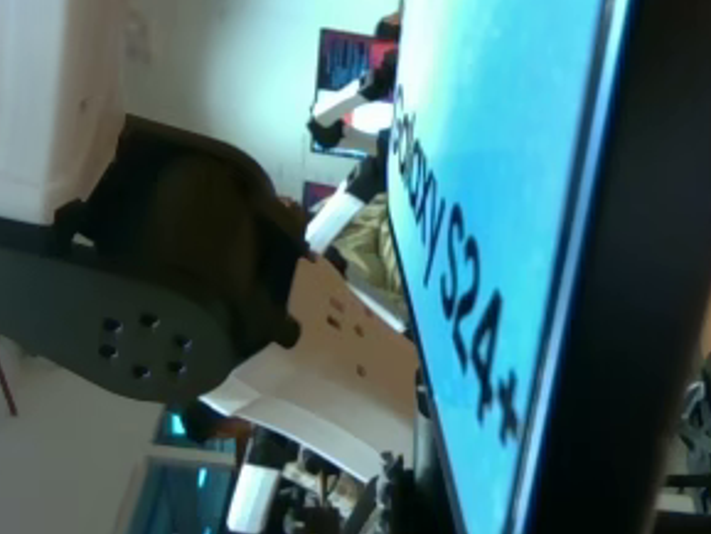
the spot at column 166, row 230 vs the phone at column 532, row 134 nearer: the phone at column 532, row 134
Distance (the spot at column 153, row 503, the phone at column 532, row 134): 495.5 cm
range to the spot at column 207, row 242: 29.2 cm
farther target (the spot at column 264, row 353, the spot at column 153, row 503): the spot at column 153, row 503
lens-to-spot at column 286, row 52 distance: 372.4 cm
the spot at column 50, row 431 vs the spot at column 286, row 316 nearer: the spot at column 286, row 316
